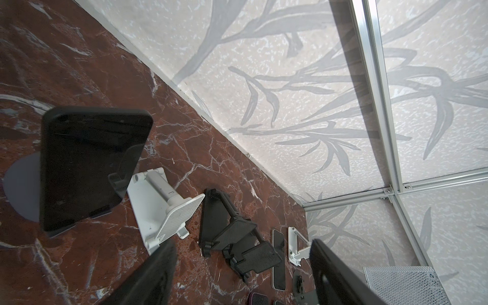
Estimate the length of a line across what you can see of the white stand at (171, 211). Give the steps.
True size ≈ 11.8 cm
Endpoints: (158, 168), (180, 238)
Size in the image = sqrt((180 - 158)^2 + (238 - 168)^2) = 73 px
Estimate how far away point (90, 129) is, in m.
0.127
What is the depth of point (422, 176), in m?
0.644
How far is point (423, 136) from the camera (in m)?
0.510
